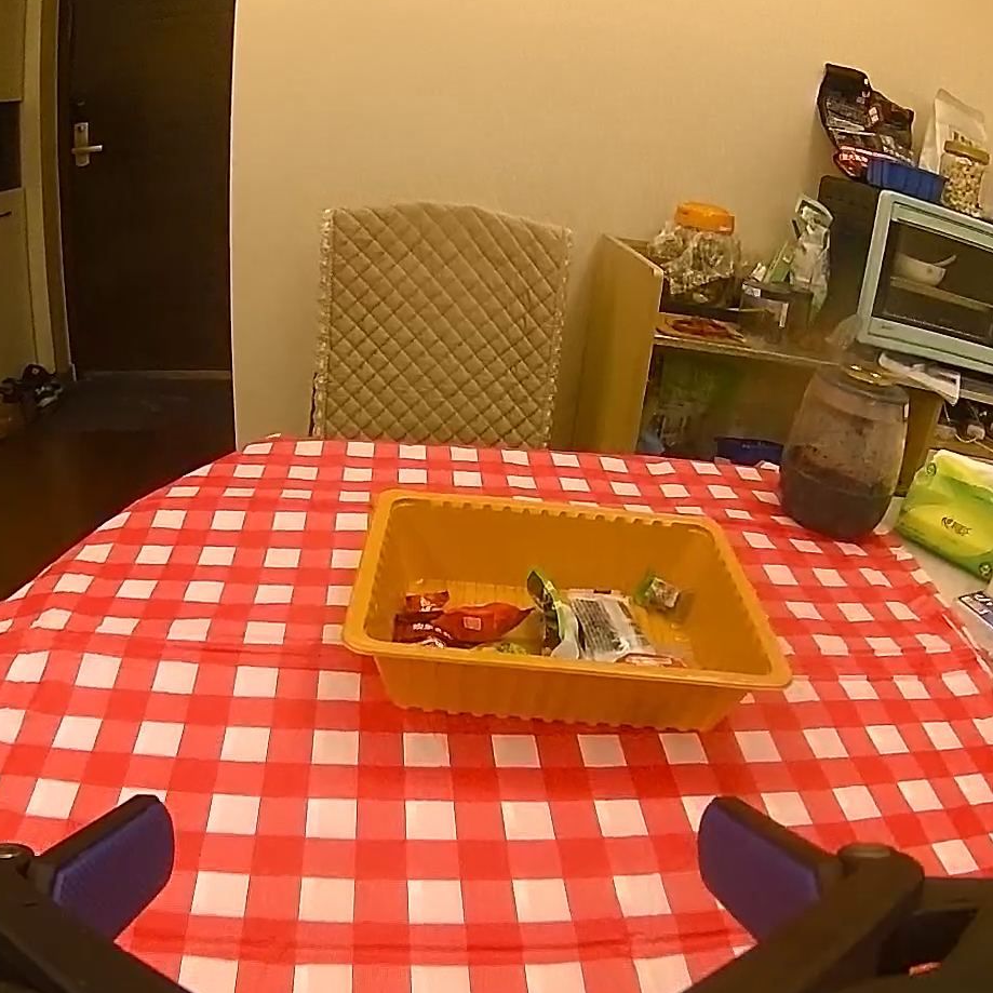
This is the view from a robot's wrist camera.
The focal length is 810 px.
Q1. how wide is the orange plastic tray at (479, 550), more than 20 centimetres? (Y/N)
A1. Y.

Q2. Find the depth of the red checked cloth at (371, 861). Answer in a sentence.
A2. From the viewpoint of this photo, the red checked cloth at (371, 861) is 41.5 centimetres away.

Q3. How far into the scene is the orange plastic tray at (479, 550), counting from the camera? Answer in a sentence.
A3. Seen from the camera, the orange plastic tray at (479, 550) lies at a depth of 63.7 centimetres.

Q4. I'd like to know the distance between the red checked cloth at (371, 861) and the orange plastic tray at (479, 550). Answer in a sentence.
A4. The distance of the red checked cloth at (371, 861) from the orange plastic tray at (479, 550) is about 29.4 centimetres.

